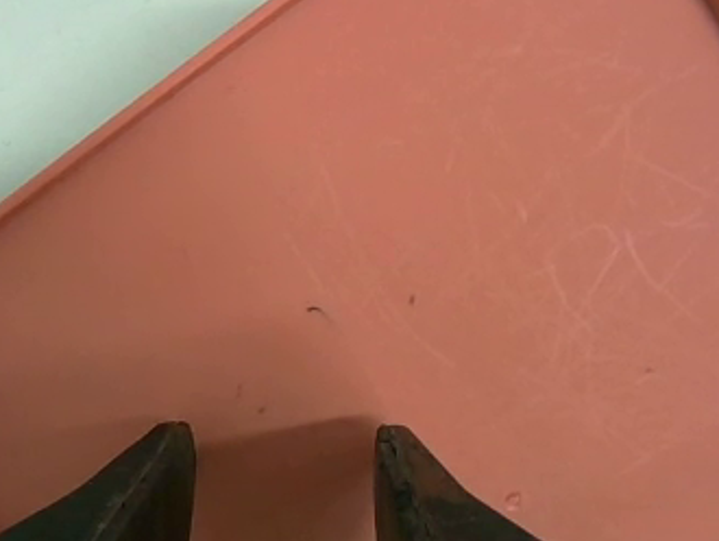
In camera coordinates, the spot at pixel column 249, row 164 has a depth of 150 millimeters.
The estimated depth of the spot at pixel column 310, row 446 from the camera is 152 millimeters.
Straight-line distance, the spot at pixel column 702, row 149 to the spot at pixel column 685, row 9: 24 millimeters.
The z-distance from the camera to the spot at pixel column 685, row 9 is 156 millimeters.
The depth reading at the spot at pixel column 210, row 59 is 147 millimeters.
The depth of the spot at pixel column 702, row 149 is 158 millimeters.
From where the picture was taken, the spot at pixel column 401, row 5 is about 152 millimeters away.
